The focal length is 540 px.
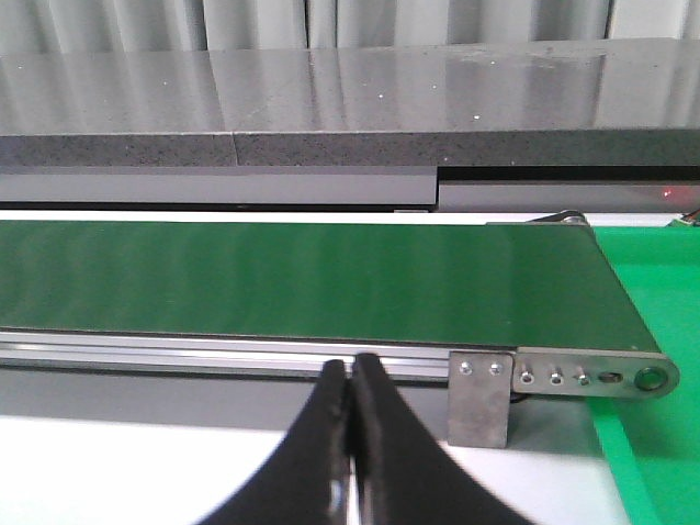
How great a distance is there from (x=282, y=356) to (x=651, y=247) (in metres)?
0.326

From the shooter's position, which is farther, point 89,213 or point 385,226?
point 89,213

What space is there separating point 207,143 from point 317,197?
127 mm

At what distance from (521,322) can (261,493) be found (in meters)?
0.252

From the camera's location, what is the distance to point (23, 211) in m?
0.653

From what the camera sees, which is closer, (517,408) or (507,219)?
(517,408)

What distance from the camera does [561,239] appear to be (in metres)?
0.374

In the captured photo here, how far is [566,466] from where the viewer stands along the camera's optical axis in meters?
0.294

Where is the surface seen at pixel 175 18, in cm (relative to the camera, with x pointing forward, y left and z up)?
(99.0, 32.2, 44.9)

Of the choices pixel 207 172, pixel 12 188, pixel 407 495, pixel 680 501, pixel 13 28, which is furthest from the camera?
pixel 13 28

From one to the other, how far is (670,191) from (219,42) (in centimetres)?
80.1

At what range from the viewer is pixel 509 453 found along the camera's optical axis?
304 mm

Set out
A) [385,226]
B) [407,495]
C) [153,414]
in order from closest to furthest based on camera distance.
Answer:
1. [407,495]
2. [153,414]
3. [385,226]

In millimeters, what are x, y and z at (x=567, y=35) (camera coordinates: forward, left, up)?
(922, -375, 390)

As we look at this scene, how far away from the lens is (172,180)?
604 mm

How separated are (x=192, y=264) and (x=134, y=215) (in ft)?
0.923

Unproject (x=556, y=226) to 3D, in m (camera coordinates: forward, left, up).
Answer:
(0.391, -0.151, 0.026)

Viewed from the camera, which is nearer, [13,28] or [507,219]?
[507,219]

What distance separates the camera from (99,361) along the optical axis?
1.077 ft

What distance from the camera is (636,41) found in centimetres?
89.2

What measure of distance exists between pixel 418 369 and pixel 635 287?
233mm

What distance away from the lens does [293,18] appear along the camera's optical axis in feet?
3.120

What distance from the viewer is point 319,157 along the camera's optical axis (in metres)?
0.550
